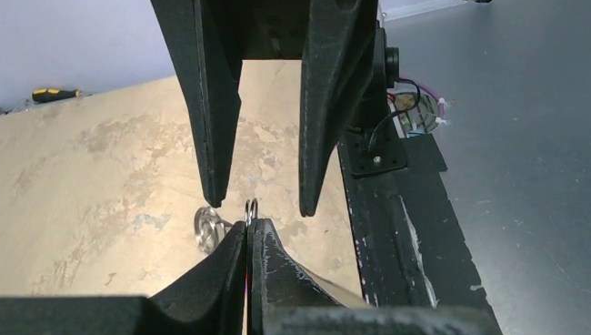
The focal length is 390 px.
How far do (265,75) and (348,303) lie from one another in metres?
0.440

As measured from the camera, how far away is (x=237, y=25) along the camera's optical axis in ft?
0.558

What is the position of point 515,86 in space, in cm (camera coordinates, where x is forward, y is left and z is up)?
(55.3, -30.2, 11.3)

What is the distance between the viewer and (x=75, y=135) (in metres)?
0.701

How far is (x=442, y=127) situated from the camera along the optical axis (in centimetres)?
52.8

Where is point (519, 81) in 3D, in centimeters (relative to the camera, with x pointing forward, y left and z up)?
(55.6, -31.0, 12.0)

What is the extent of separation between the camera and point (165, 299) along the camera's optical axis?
0.252 ft

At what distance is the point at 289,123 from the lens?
604 millimetres

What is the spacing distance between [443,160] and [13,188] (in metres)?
0.676

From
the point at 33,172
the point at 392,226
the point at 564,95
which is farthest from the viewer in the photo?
the point at 33,172

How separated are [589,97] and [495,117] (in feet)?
0.381

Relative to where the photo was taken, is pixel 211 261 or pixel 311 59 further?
pixel 311 59

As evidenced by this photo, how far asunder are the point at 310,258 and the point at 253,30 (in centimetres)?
32.2

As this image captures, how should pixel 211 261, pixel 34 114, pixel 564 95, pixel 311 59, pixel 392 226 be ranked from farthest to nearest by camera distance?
pixel 34 114 → pixel 564 95 → pixel 392 226 → pixel 311 59 → pixel 211 261

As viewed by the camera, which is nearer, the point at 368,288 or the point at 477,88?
the point at 368,288

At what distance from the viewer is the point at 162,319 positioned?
4.1 cm

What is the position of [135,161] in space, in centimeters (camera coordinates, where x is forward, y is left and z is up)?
(61.8, 25.9, 1.0)

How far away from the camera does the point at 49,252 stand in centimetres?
52.7

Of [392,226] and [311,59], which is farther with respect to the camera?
[392,226]

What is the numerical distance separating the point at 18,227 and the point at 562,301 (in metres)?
0.694

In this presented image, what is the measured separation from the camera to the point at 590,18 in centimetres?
61.4

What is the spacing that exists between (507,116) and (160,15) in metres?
0.502

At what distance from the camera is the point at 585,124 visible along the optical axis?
48.9 centimetres
